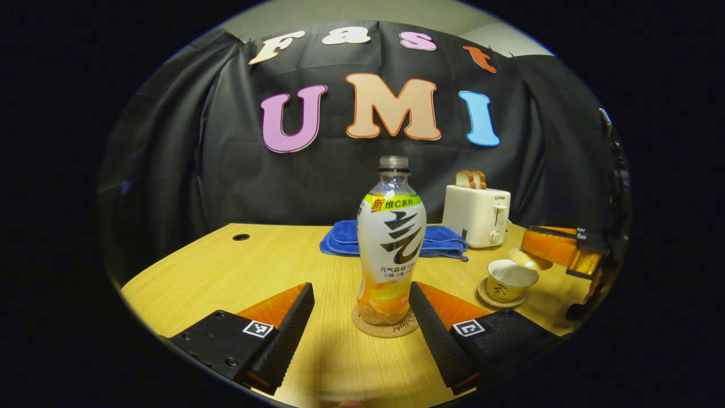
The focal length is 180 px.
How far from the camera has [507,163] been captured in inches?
22.44

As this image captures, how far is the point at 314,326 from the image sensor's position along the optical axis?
17.2cm

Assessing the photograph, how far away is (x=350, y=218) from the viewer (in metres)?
0.661

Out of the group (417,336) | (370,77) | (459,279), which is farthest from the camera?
(370,77)

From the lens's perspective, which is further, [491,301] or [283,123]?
[283,123]

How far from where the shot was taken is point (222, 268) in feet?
0.892

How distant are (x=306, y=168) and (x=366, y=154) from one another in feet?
0.726

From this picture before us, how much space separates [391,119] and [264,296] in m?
0.686

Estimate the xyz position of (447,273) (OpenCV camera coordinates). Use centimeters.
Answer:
(15.5, 13.7, 28.1)

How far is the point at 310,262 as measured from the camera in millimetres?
347

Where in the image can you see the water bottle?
(391,249)

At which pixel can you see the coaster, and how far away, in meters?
[396,330], 0.158 meters

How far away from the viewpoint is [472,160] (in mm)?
607

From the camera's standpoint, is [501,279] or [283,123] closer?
[501,279]

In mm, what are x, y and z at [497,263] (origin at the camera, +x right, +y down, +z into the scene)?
(206, 97, 206)

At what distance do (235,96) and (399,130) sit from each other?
0.743m

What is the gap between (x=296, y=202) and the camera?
63.9 centimetres

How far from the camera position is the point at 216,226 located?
599 mm

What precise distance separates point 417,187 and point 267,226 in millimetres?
572
